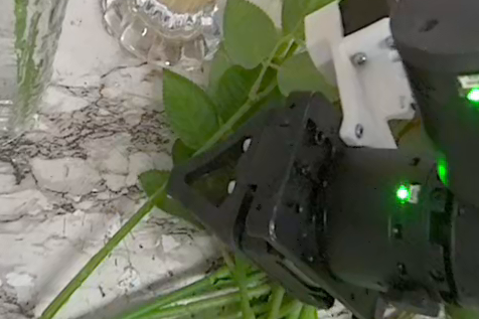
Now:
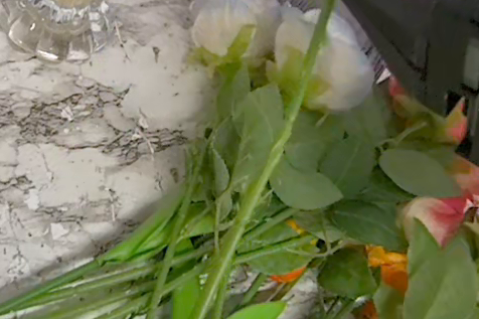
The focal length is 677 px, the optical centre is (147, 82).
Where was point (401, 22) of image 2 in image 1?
moved
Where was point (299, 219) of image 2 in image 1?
hidden
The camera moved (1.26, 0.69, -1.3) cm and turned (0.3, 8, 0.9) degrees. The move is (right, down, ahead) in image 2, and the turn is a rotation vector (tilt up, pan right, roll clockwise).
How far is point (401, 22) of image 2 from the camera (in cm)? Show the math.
Match in image 1: it moved, so can't triangulate
Depth ≈ 23.6 cm
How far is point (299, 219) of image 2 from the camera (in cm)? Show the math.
Match in image 1: hidden, so can't triangulate
Depth ≈ 41.4 cm
